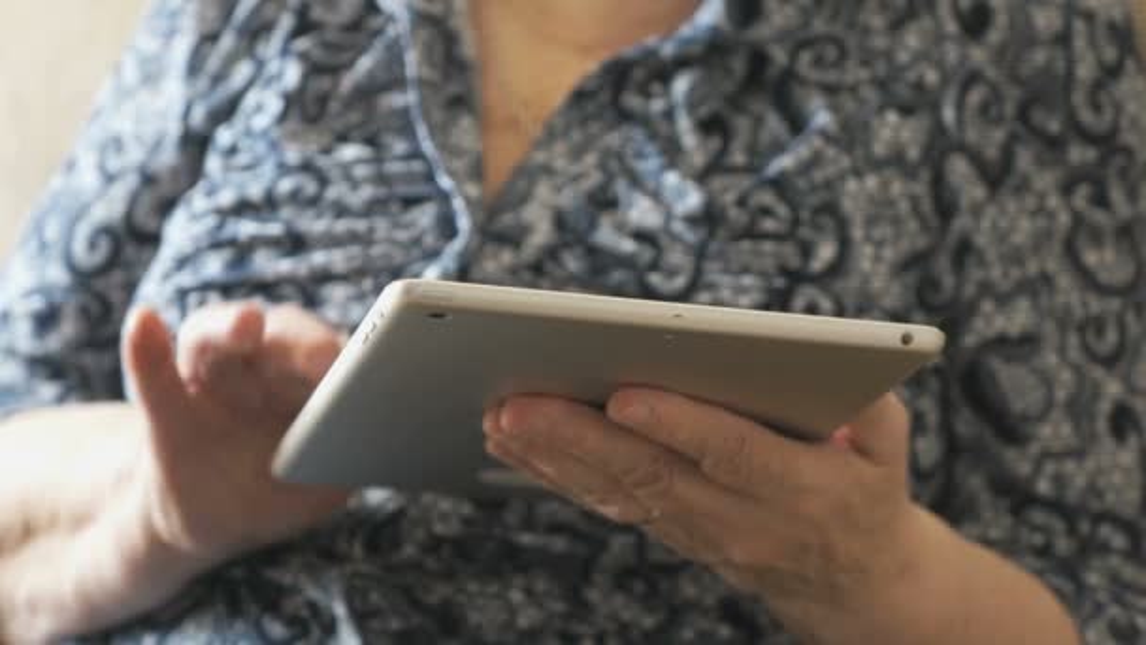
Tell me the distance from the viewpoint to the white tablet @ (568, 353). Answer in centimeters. around 50.4 centimeters
